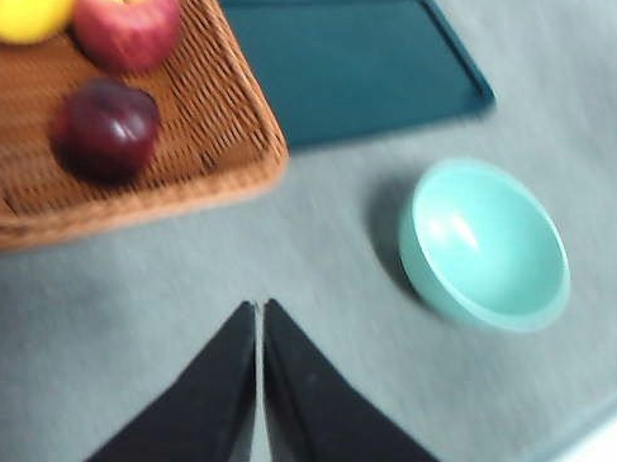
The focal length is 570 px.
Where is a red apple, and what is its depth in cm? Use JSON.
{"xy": [127, 12], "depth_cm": 35.7}
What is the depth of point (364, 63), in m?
0.517
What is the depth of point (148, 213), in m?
0.313
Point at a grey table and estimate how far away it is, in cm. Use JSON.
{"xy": [99, 343], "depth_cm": 32.5}
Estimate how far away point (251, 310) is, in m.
0.114
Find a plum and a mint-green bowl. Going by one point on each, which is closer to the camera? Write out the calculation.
Plum: at (107, 128), depth: about 32.1 cm
Mint-green bowl: at (485, 244), depth: about 45.3 cm
Compare the depths: 32.1 < 45.3
Closer: plum
